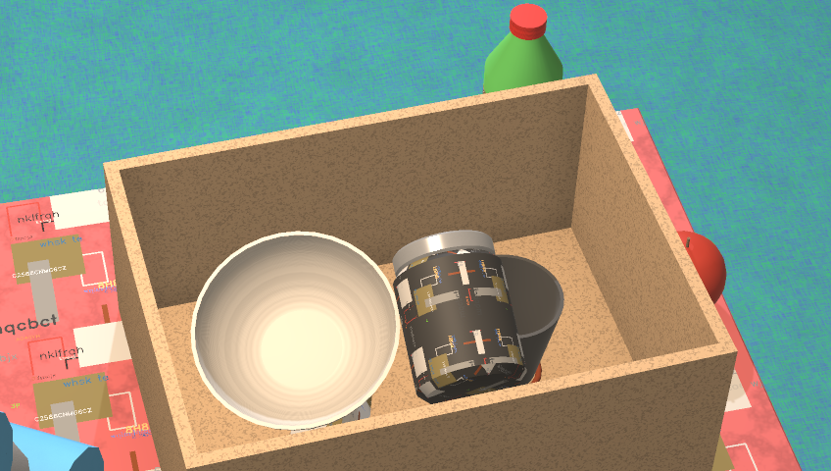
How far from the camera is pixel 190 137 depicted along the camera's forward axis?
292.9 centimetres

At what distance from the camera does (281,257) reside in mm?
1622

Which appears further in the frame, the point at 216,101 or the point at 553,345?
the point at 216,101

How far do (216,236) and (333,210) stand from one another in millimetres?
97

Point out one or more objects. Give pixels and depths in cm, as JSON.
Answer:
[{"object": "bowl", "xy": [295, 331], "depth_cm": 162.5}]

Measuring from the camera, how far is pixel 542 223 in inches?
71.73

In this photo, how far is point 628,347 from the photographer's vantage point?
1743 millimetres

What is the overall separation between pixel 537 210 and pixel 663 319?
8.10 inches

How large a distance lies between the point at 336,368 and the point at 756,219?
1.35 meters

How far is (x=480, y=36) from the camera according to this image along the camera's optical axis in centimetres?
308.7

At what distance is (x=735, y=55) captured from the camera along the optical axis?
3.08 metres

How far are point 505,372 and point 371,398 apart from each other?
0.671 feet

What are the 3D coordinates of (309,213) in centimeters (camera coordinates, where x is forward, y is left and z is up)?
(173.0, 8.6, 1.8)

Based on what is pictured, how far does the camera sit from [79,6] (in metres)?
3.11

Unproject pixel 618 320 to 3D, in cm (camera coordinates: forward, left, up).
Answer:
(175.4, -16.6, -6.9)

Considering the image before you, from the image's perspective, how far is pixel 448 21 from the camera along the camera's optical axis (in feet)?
10.20

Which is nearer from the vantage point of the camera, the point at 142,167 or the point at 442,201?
the point at 142,167
